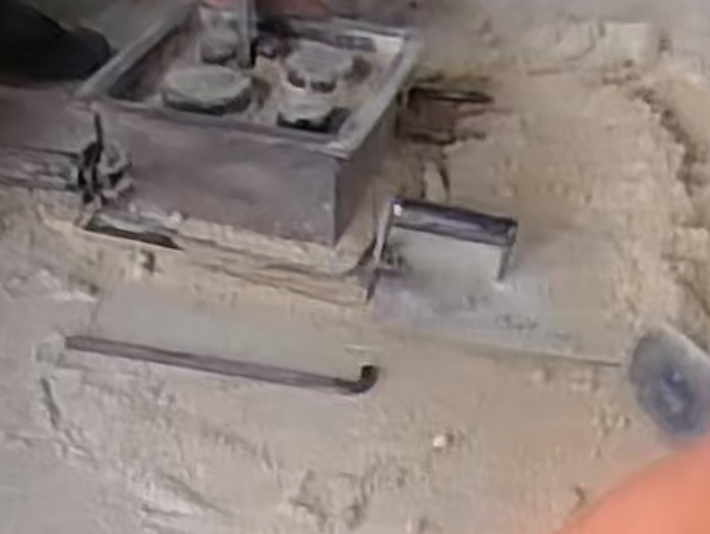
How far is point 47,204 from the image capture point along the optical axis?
1037 millimetres

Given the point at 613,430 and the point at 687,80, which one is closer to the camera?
the point at 613,430

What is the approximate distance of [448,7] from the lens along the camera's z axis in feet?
4.501

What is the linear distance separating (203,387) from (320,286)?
0.447 ft

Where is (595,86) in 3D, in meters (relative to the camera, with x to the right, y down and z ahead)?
(0.229, -0.173, 1.182)

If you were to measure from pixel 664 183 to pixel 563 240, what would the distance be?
117 mm

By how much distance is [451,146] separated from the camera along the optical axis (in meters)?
1.109

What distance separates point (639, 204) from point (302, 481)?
16.74 inches

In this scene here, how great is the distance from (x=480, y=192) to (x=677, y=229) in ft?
0.568

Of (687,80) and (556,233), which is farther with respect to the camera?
(687,80)

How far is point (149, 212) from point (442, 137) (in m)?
0.307

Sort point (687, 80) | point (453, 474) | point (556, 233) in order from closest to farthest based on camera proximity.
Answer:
point (453, 474), point (556, 233), point (687, 80)

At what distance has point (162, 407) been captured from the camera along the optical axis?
2.853ft

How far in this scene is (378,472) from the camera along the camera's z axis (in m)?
0.832

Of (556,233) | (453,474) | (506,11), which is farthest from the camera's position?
(506,11)

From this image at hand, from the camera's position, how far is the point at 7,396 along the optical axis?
875 millimetres

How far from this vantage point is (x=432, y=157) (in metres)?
1.099

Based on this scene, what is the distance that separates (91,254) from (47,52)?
373 mm

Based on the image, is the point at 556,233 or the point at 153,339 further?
the point at 556,233

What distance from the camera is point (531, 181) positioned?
3.614 ft

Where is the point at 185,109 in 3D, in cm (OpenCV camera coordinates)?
(-13.2, -12.3, 96.0)

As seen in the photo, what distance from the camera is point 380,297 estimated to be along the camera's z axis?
0.949 meters

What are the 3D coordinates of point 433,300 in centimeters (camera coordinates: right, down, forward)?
(6.1, 2.6, 95.1)
